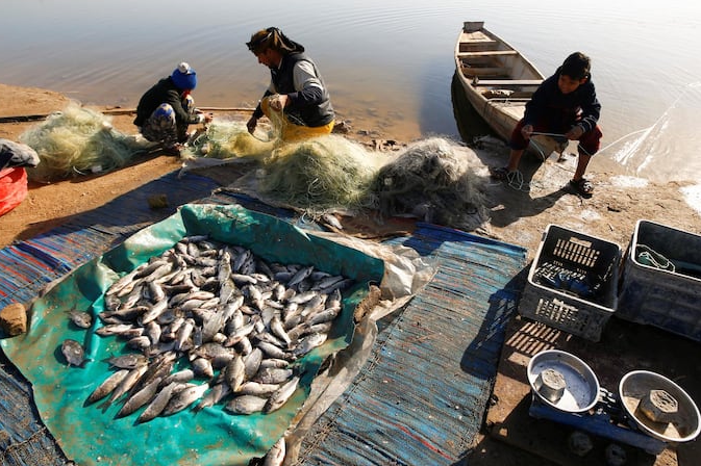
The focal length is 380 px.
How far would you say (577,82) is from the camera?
4.64 metres

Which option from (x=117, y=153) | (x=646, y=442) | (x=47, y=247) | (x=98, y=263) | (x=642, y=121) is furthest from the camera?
(x=642, y=121)

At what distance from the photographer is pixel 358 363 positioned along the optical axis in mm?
3081

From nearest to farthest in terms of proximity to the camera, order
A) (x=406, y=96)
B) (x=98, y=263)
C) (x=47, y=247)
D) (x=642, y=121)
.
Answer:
(x=98, y=263) → (x=47, y=247) → (x=642, y=121) → (x=406, y=96)

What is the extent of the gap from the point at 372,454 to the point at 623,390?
5.75ft

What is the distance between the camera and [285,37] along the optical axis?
16.8 ft

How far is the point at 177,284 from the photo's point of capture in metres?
3.79

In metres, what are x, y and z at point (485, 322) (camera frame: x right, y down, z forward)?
(1.25, 0.82, 3.48)

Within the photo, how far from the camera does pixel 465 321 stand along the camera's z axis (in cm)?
350

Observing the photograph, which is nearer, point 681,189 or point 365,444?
point 365,444

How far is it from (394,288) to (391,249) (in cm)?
59

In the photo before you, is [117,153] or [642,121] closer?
[117,153]

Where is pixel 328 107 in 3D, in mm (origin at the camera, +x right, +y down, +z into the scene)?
(-316, -1881, 5681)

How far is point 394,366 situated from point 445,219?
2.19 metres

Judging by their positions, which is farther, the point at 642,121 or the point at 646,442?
the point at 642,121

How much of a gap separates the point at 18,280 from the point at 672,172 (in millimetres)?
10189

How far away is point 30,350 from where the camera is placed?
3.27 metres

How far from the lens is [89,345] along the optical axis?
327 centimetres

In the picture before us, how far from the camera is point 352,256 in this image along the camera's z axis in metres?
3.75

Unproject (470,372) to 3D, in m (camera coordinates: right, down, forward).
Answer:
(0.97, 1.13, 3.09)

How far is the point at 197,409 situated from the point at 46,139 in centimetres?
570

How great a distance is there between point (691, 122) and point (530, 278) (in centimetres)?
875

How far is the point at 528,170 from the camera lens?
243 inches
